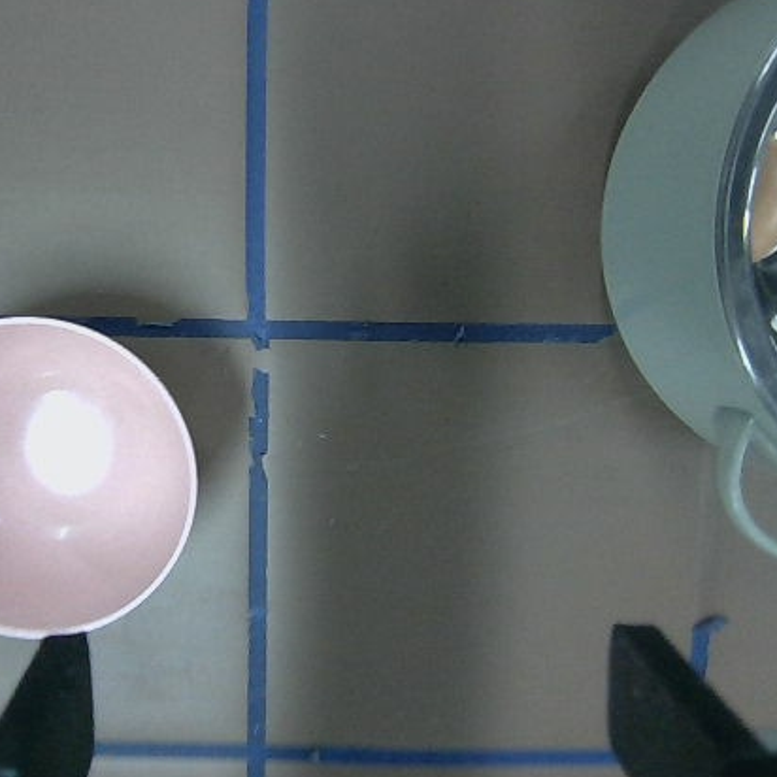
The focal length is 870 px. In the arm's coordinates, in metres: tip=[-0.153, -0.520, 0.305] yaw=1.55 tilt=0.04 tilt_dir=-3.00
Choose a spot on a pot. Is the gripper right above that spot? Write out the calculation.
Pot: pixel (743, 300)
Where the gripper would land: (308, 406)
Offset right in the picture ~ 0.159 m
Offset up in the picture ~ 0.056 m
Picture right, in the arm's axes = (cos(yaw), sin(yaw)) = (cos(1.55), sin(1.55)) = (0.021, 1.000)
Picture up, in the arm's axes = (-sin(yaw), cos(yaw)) = (-1.000, 0.021)
Move = offset right * picture right + offset up * picture up = 0.159 * (0.021, 1.000) + 0.056 * (-1.000, 0.021) = (-0.053, 0.160) m
Goal = tip + move = (-0.153, -0.520) + (-0.053, 0.160) = (-0.206, -0.360) m
Length of the move = sqrt((-0.053)**2 + 0.160**2) = 0.169 m
Lined up (within 0.02 m)? 0.169 >= 0.02, so no
